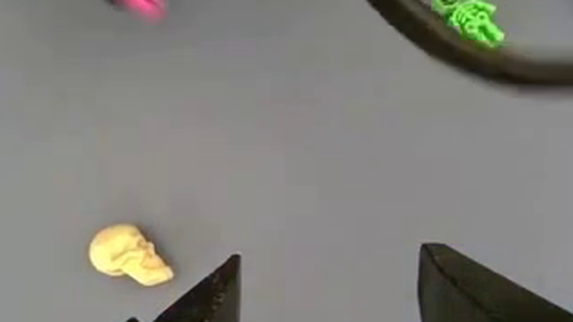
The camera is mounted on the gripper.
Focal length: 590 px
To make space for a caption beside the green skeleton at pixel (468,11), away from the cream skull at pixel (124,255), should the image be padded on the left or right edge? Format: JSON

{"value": "right"}

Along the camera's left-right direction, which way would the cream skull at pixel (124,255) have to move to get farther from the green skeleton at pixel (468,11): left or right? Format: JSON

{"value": "left"}

